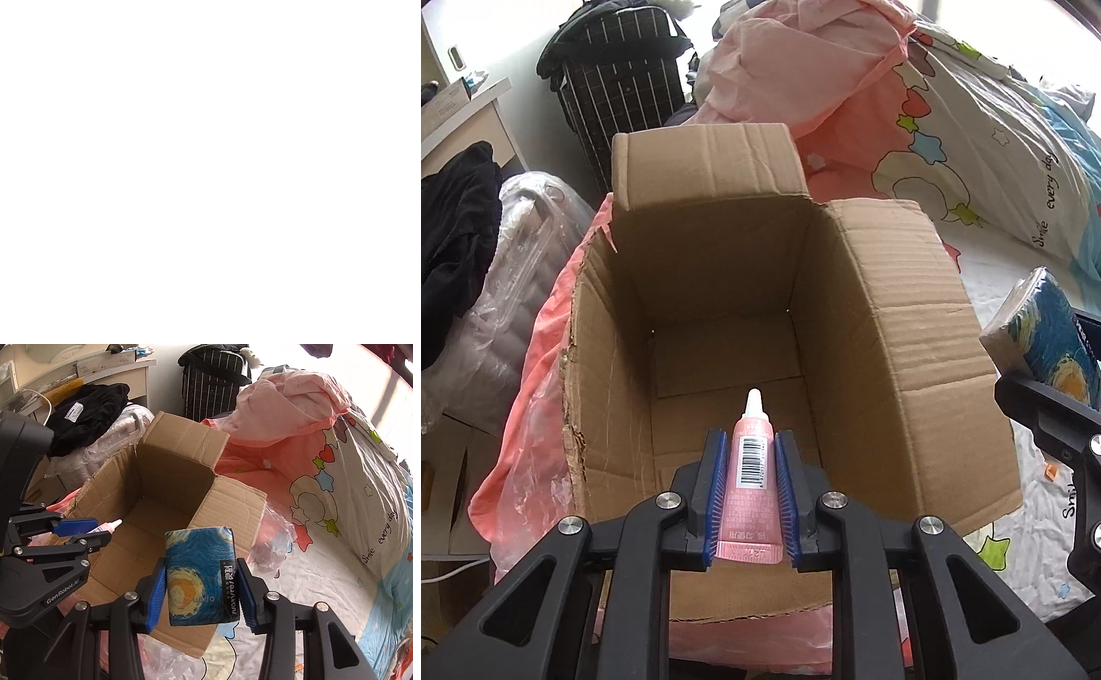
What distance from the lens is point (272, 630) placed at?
0.053m

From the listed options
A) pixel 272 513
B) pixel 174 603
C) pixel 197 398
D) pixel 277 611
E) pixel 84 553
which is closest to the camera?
pixel 277 611

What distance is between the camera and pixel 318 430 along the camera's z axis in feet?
1.122

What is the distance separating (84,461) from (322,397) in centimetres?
64.4

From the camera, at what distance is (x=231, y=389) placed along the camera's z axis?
67.1cm

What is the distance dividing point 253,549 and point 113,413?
0.468 m

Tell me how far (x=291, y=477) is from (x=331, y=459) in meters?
0.147

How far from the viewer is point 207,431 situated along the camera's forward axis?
0.280 m

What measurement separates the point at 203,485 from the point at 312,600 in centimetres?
35.9

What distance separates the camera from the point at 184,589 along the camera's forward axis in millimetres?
94

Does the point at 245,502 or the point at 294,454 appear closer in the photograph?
the point at 245,502

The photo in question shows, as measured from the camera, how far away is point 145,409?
463 millimetres

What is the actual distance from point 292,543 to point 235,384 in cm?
73.1

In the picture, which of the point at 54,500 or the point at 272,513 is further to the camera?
the point at 54,500

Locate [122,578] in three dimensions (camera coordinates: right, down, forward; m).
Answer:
(-0.163, 0.128, 0.291)

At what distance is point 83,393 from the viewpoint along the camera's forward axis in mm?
331

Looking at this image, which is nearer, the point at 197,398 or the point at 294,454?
the point at 294,454

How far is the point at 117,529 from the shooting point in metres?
0.344

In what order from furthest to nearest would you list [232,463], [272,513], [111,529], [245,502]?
[232,463] > [272,513] > [245,502] > [111,529]

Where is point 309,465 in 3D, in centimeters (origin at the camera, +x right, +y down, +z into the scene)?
(28.5, -13.2, 40.6)

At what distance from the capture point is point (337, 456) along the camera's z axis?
34.1 cm

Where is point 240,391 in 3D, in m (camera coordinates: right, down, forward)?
(0.169, -0.593, 0.689)

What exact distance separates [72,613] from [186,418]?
319 millimetres
